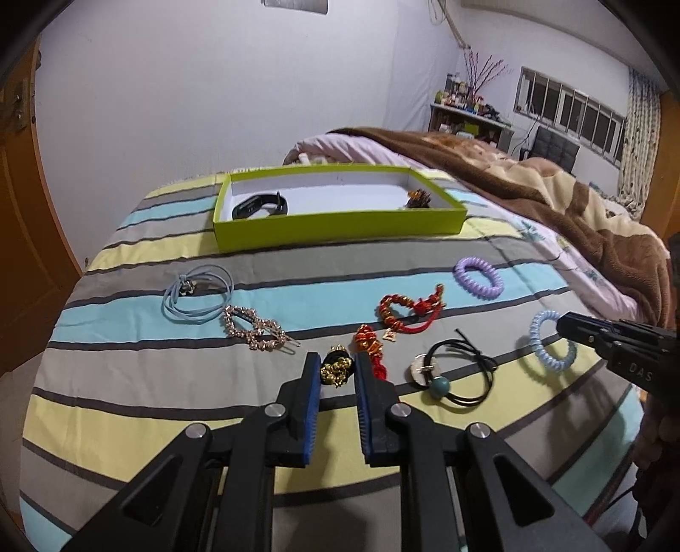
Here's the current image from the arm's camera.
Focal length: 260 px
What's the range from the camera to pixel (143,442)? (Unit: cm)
~10 cm.

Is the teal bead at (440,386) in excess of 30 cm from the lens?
No.

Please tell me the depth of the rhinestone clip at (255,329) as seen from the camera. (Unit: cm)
~17 cm.

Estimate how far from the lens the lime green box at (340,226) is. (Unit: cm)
~24 cm.

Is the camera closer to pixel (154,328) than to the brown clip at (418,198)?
Yes.

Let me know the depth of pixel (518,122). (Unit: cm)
~162 cm.

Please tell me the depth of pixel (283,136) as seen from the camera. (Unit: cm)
~122 cm.

